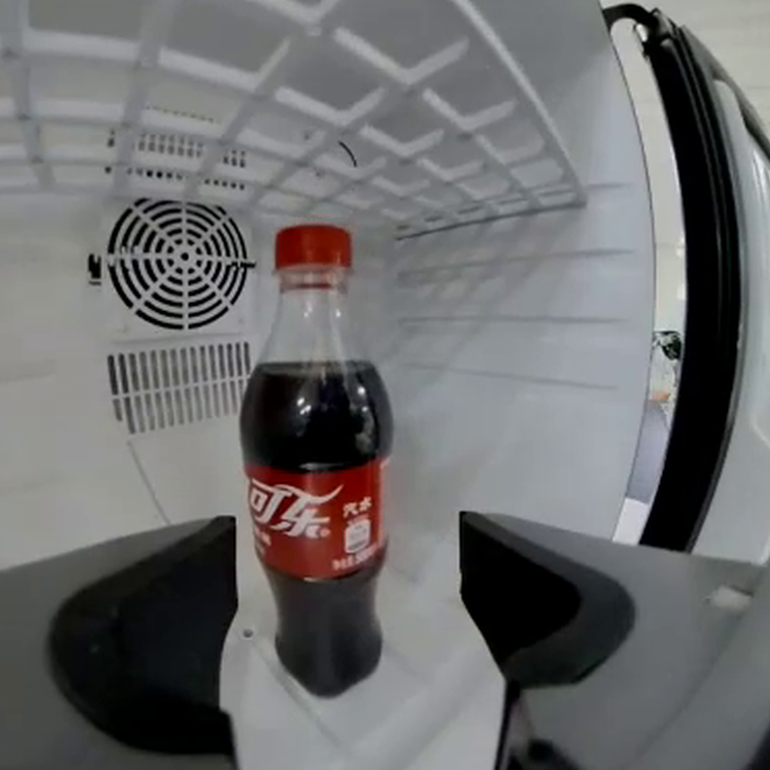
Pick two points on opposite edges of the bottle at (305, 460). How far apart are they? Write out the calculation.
True span ≈ 5.5 cm
Endpoints: (245, 460), (383, 460)
Apparent span = 383 - 245 = 138 px
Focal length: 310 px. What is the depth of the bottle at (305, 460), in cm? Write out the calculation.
Distance = focal length · true span / apparent span = 310 · 5.5 / 138 = 12.4 cm
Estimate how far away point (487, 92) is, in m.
0.18
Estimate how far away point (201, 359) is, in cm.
18.1
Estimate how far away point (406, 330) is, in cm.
27.1
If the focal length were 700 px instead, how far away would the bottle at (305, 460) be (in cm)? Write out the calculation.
Distance = focal length · true span / apparent span = 700 · 5.5 / 138 = 27.9 cm
